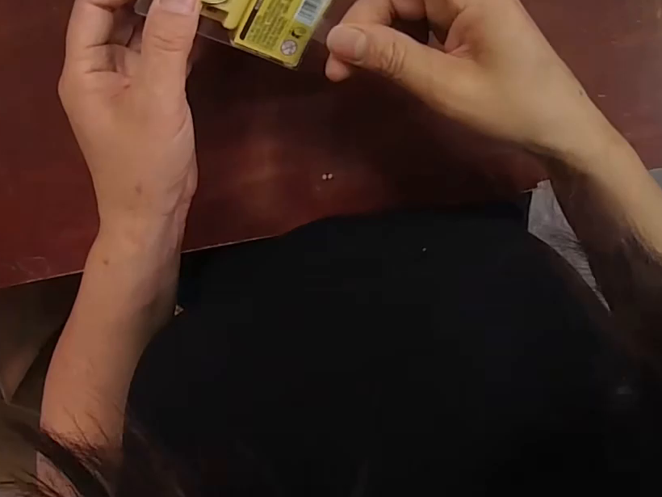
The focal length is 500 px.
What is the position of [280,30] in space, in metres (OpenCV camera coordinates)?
(-0.024, -0.105, 0.222)

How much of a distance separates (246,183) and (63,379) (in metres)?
0.19

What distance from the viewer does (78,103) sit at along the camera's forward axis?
206mm

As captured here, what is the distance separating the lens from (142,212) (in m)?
0.23

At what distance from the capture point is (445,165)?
385 millimetres

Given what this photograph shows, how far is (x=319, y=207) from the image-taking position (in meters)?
0.37

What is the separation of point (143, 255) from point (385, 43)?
0.16 meters

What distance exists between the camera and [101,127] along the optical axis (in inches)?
8.17

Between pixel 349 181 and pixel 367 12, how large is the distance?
0.17 meters

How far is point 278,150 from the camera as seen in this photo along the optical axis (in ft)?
1.15

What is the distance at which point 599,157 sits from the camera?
21.5cm

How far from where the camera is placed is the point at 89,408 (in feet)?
0.89

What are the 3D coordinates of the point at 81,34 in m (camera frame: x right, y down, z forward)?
(-0.118, -0.102, 0.199)

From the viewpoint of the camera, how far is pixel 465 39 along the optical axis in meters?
0.20

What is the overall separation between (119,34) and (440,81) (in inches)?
6.55

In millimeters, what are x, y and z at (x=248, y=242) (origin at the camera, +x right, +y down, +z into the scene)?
(-63, -5, 375)
